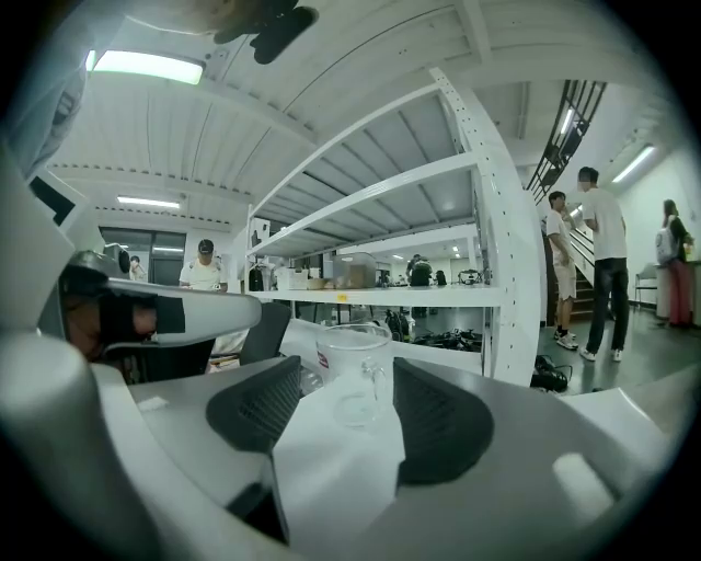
more distant: point (320, 180) or point (223, 260): point (223, 260)
which nearer point (302, 176) vs point (214, 230): point (302, 176)
viewer distance to point (203, 219): 3.36 meters
more remote of point (204, 227) and point (286, 192): point (204, 227)
direct distance point (203, 219)–point (320, 180): 4.30 meters
